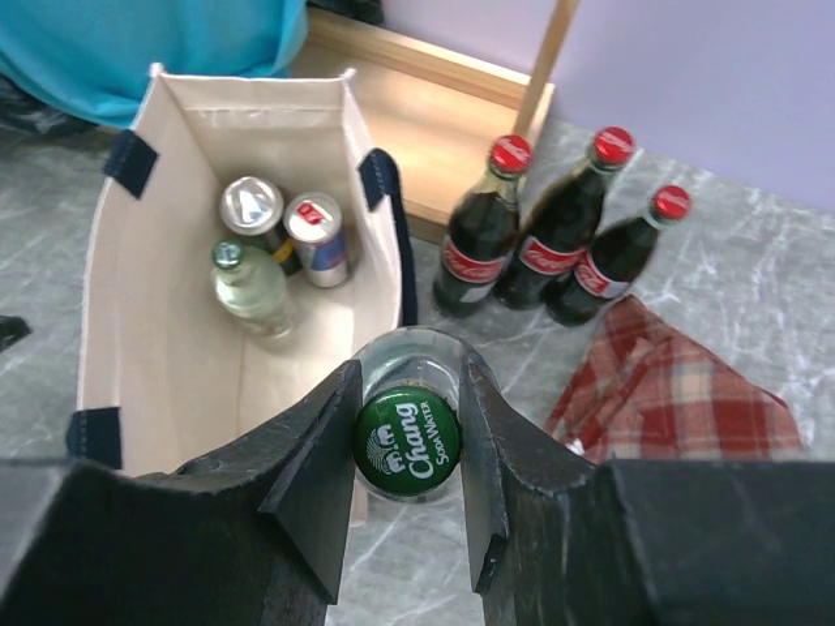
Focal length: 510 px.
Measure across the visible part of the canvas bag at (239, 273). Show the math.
Actual size ~ 20.8 cm
Endpoints: (86, 267), (414, 280)
Apparent size = sqrt((414 - 86)**2 + (280 - 267)**2) = 328 px
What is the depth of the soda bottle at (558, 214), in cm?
42.4
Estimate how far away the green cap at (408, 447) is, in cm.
12.6
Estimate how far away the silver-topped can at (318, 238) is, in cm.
50.0
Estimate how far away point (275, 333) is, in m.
0.55
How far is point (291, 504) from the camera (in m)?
0.08
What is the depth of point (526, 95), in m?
0.49
